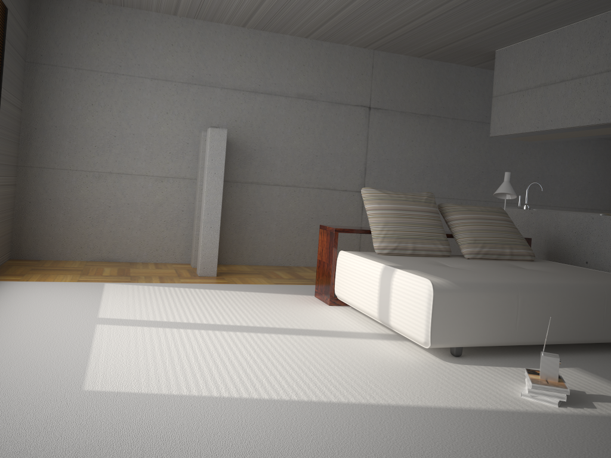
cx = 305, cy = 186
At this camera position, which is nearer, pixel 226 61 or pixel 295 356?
pixel 295 356

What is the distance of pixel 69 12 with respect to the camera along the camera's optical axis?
20.7ft

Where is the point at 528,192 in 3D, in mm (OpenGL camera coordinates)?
(3608, -98, -8517)

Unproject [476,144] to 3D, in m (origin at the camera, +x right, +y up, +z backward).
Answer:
(2.65, 0.66, -8.18)

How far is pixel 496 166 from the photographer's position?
8.31 m

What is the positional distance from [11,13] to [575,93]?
6007mm

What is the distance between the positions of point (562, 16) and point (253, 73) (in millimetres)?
3739

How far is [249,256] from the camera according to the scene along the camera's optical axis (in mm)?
7047

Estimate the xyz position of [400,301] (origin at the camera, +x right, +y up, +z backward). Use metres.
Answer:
(0.66, -0.80, -3.68)

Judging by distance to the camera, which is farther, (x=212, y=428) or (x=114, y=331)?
(x=114, y=331)

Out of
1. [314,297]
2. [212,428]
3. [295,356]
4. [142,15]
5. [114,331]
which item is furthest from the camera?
[142,15]

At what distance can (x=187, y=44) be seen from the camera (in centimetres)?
675

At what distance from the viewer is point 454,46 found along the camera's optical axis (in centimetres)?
716

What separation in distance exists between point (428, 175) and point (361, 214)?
1.22 m

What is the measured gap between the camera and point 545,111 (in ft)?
20.5

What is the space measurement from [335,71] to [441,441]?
19.1 feet

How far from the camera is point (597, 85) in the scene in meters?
5.58

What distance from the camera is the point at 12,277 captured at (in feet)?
16.7

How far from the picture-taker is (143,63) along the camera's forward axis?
21.6 ft

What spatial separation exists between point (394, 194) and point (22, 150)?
4.33 m

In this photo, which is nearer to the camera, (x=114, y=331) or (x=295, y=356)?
(x=295, y=356)

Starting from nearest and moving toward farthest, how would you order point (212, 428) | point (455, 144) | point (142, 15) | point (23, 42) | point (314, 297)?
point (212, 428)
point (314, 297)
point (23, 42)
point (142, 15)
point (455, 144)

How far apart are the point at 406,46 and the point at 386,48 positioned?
11.9 inches
